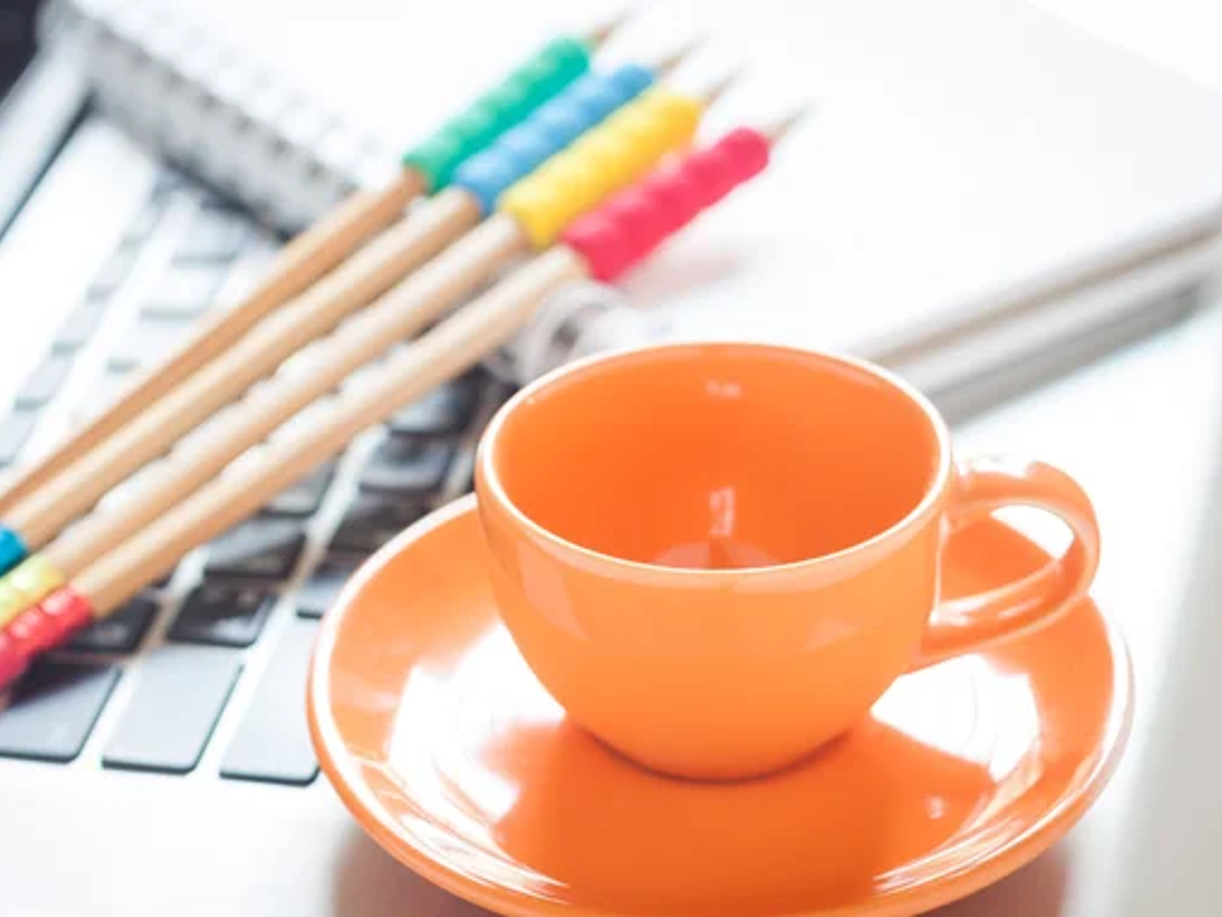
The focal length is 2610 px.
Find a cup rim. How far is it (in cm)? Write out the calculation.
Location: (715, 576)
Endpoints: (479, 460), (951, 465)
Apparent span = sqrt((951 - 479)^2 + (465 - 460)^2) = 472 px
True span: about 7.4 cm
Depth = focal length * true span / apparent span = 2610 * 7.4 / 472 = 40.9 cm
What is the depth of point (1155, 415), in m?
0.512
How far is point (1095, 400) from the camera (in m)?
0.517
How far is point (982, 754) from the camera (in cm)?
41.7
